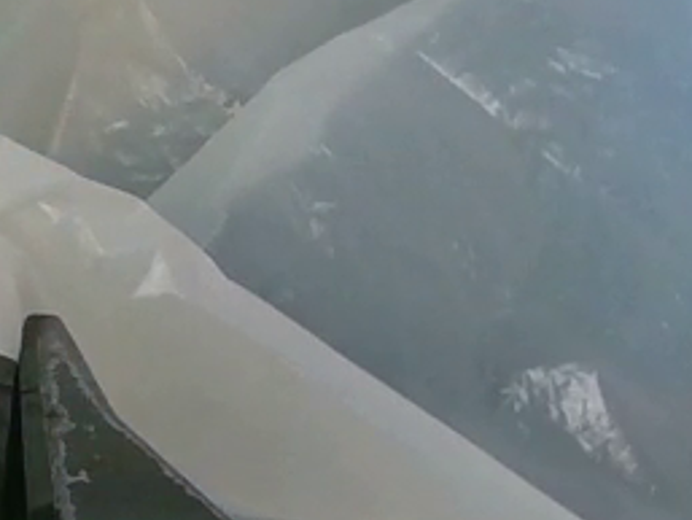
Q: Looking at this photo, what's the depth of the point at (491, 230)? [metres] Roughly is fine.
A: About 0.26 m.
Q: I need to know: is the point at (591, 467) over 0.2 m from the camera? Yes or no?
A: yes
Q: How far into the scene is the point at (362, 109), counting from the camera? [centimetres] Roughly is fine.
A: 26 cm from the camera.
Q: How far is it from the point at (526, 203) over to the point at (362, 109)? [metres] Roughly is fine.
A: Approximately 0.04 m.
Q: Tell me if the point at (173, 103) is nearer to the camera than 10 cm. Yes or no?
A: no
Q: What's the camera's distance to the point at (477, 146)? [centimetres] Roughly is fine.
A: The point at (477, 146) sits about 26 cm away.
